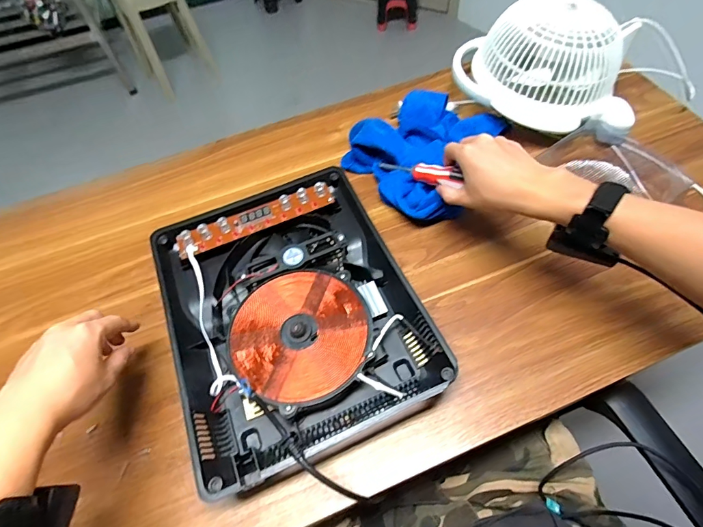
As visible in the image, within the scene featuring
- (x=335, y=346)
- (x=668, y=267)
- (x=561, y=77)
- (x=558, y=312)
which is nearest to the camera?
(x=668, y=267)

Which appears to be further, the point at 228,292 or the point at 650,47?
the point at 650,47

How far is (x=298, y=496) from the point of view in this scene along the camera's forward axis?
0.415 m

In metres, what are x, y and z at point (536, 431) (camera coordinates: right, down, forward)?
(0.260, 0.236, 0.562)

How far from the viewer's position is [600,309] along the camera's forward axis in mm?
491

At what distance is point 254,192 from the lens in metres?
0.661

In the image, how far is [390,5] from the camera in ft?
7.985

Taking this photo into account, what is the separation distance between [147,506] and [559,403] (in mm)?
450

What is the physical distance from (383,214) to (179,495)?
42.5 centimetres

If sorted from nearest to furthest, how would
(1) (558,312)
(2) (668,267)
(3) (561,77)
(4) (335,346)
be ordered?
(2) (668,267), (4) (335,346), (1) (558,312), (3) (561,77)

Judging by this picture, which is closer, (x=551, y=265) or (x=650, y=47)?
(x=551, y=265)

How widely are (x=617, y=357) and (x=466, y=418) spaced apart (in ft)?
0.617

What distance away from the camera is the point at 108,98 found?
2123mm

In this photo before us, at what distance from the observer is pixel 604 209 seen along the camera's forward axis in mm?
367

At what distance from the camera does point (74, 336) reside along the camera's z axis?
372mm

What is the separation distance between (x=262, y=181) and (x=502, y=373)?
462 millimetres

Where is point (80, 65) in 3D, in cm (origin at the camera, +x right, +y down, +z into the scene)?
(-131.9, -96.2, 202.8)

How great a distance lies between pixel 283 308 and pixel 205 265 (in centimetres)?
14.6

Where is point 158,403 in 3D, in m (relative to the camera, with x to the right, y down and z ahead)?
(-0.226, 0.164, 0.479)

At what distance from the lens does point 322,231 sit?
21.56 inches

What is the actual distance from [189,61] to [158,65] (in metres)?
0.161

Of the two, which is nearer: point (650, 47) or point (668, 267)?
point (668, 267)

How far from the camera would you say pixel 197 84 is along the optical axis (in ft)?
6.924
